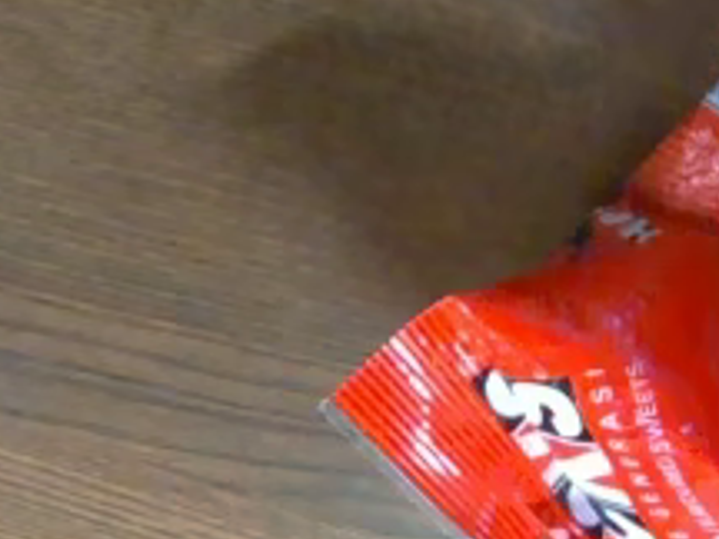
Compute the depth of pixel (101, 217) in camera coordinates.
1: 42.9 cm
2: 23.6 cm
2: 23.6 cm
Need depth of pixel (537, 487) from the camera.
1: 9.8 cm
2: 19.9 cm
2: 19.9 cm
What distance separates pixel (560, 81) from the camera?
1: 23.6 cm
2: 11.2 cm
1: 23.6 cm
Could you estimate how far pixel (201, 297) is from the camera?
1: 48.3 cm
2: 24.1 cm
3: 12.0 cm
2: 24.1 cm
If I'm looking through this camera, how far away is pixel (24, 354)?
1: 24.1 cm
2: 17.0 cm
1: 24.1 cm
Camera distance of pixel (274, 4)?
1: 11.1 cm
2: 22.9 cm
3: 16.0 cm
2: 22.9 cm
